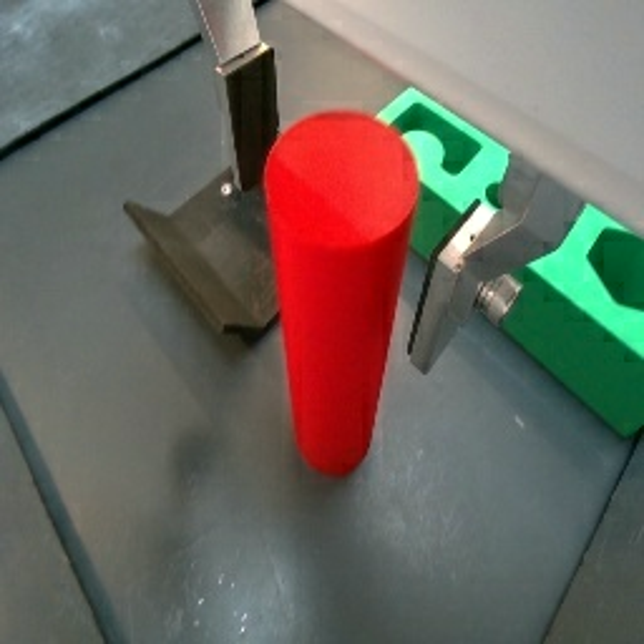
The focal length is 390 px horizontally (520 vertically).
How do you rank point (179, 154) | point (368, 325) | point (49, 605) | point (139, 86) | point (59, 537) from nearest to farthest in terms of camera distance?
point (368, 325) < point (49, 605) < point (59, 537) < point (179, 154) < point (139, 86)

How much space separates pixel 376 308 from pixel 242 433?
0.465 ft

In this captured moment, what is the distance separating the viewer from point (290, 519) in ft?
0.733

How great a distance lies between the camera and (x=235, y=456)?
240mm

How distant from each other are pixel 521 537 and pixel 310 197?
193 mm

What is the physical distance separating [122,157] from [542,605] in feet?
1.340

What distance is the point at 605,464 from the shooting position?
23.2 centimetres

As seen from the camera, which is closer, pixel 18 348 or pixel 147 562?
pixel 147 562

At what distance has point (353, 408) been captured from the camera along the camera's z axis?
0.588ft

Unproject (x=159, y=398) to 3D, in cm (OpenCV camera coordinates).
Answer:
(-10.2, 3.8, 25.7)

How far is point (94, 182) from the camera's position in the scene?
0.350 metres

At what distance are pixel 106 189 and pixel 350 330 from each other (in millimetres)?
301

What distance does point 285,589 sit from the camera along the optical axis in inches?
8.18

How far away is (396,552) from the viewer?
0.215 metres

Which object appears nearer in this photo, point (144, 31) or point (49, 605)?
point (49, 605)

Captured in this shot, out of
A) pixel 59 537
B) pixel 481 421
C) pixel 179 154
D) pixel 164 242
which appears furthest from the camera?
pixel 179 154

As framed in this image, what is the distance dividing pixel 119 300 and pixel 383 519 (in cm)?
22.0

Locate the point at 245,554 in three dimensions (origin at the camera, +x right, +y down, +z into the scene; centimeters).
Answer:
(-3.8, 9.7, 21.6)

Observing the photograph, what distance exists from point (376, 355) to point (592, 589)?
14.7 cm

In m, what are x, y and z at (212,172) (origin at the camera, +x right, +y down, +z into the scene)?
(-0.092, -0.101, 0.353)

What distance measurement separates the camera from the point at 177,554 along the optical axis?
21.6 centimetres

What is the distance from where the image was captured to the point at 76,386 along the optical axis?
0.262 meters

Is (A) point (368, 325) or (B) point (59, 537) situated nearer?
(A) point (368, 325)
